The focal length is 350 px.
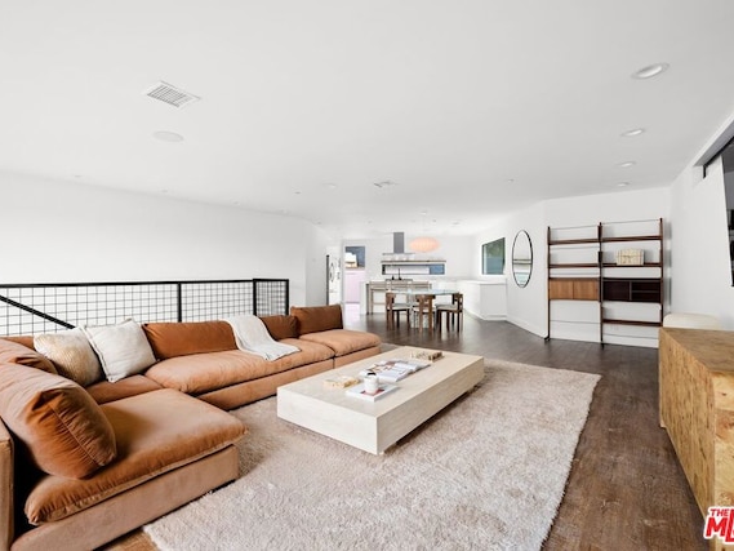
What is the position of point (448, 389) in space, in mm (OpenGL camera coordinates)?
(639, -899, -2794)

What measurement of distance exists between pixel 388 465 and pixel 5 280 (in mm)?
5685

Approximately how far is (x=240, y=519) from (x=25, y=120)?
11.9 ft

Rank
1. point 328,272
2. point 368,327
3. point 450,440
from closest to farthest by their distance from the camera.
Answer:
point 450,440, point 368,327, point 328,272

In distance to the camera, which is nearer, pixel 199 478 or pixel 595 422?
pixel 199 478

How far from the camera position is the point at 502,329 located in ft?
23.1

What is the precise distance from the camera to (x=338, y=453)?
2186mm

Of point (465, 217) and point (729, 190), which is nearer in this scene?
point (729, 190)

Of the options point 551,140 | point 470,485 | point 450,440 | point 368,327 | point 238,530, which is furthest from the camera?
point 368,327

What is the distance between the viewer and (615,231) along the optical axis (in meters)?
5.79

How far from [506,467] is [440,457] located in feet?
1.23

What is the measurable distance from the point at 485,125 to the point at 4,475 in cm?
366

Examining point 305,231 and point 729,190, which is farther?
point 305,231

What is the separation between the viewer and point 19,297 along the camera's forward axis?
15.1ft

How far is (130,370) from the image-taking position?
266 centimetres

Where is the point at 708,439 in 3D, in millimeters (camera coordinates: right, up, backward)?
(1434, -689, -1528)

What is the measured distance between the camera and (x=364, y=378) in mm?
2607

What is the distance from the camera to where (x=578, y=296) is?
226 inches

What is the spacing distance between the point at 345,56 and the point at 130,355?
8.84ft

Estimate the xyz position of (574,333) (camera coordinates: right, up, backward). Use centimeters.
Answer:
(350, -98, -605)

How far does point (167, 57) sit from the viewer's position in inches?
80.3

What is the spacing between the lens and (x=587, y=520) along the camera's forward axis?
1682 millimetres

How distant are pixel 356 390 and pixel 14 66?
304 cm
